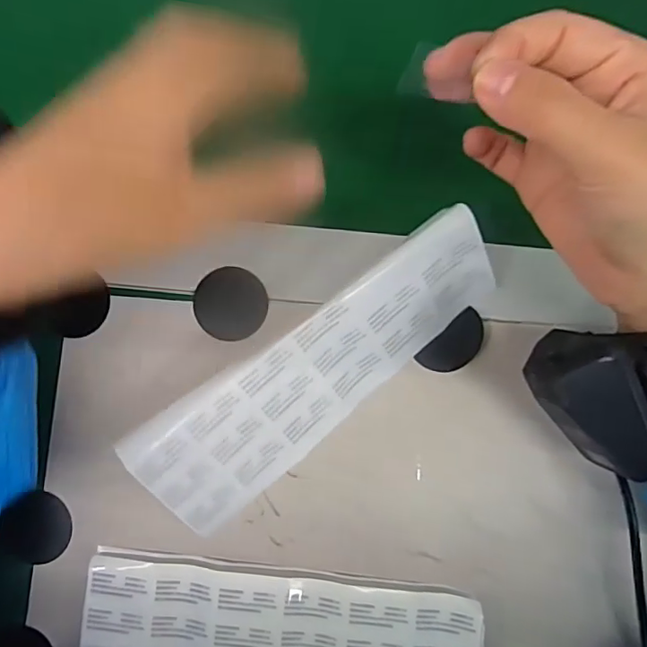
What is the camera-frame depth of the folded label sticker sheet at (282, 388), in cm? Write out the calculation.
Edges: (152, 497), (488, 256)
Physical size parallel to the image plane ≈ 19.9 cm
Size in pixels = √((488 − 152)² + (497 − 256)²) = 413 px
Focal length ≈ 520 px
Distance from the camera = focal length × physical size ÷ size in pixels = 520 × 19.9 ÷ 413 = 25.1 cm
